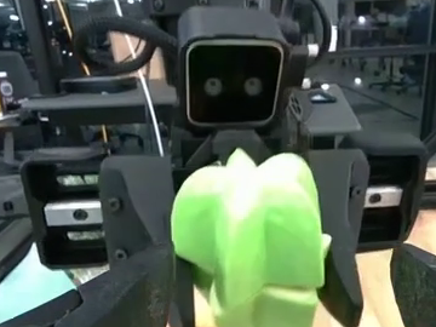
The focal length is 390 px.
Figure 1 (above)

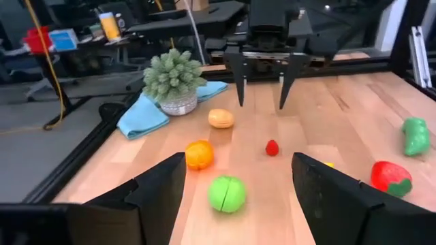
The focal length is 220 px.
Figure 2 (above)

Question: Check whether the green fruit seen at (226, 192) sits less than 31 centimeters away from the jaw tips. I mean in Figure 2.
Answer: yep

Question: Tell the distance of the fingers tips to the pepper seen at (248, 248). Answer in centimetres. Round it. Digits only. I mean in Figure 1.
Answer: 1

